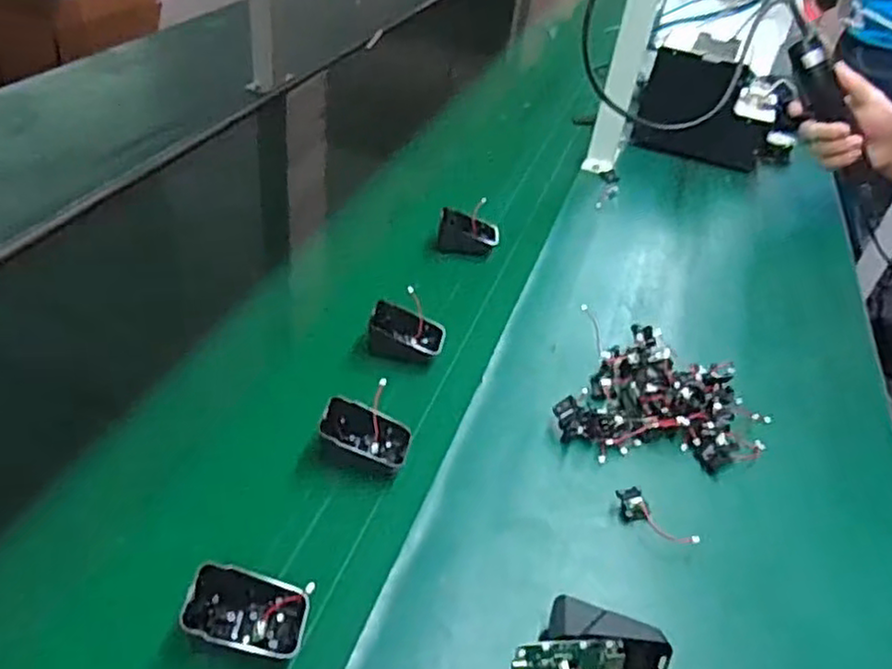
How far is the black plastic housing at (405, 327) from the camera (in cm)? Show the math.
Edges: (368, 322), (441, 351)
Real size ~ 7.2 cm
Apparent size = sqrt((441 - 368)**2 + (351 - 322)**2) = 79 px
Focal length ~ 680 px
Distance from the camera = focal length * real size / apparent size = 680 * 7.2 / 79 = 62.0 cm
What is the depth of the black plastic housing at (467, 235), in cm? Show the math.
Edges: (436, 233), (499, 233)
Real size ~ 7.2 cm
Apparent size = 499 - 436 = 63 px
Distance from the camera = focal length * real size / apparent size = 680 * 7.2 / 63 = 77.7 cm
